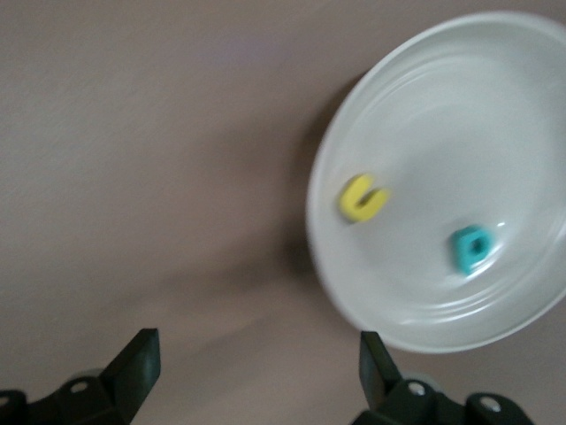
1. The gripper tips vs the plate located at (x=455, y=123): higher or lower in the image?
lower
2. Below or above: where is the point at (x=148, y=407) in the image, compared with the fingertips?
below
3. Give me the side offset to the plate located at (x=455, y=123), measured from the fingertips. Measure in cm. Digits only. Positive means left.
-11.3
